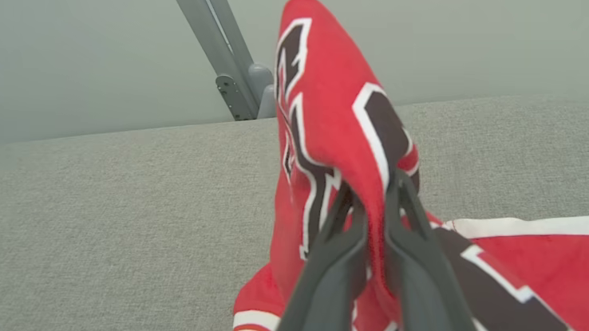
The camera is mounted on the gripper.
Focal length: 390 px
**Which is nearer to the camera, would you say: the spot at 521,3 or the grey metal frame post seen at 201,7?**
The spot at 521,3.

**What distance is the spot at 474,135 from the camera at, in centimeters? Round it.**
Roughly 35 centimeters.

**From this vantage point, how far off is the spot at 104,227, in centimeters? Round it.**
Roughly 38 centimeters.

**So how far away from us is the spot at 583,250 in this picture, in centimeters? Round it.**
Roughly 22 centimeters.

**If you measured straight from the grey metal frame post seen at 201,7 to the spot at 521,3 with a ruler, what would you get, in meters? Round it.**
Roughly 0.49 meters.

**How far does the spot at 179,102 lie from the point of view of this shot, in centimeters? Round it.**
Roughly 80 centimeters.

